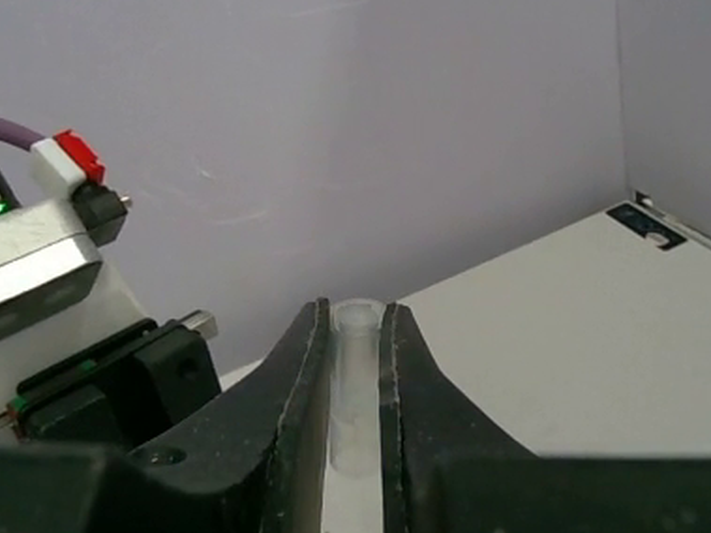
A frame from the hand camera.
* **further back: the point at x=524, y=342 or the point at x=657, y=426:** point at x=524, y=342
* **3D dist the point at x=524, y=342 to the point at x=111, y=417 (inches):** 22.0
* **the point at x=51, y=27 / the point at x=415, y=151 distance (inches):** 15.0
* **camera proximity the point at x=331, y=177 vs the point at x=51, y=27:** point at x=51, y=27
* **depth to the point at x=605, y=158 (inches):** 35.7
* **the point at x=111, y=417 depth value (inches):** 9.2
